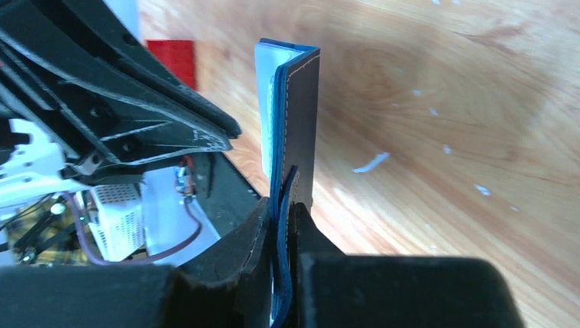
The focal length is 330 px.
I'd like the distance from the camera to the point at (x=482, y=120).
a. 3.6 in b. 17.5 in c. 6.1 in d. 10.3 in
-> c
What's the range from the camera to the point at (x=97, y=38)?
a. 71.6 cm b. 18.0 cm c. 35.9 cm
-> b
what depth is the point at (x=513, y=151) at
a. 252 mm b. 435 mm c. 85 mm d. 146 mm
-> d
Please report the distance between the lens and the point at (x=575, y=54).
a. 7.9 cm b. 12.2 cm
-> b
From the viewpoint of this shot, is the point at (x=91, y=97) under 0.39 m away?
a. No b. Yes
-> b
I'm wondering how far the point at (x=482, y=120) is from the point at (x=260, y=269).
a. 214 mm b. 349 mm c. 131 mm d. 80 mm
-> c
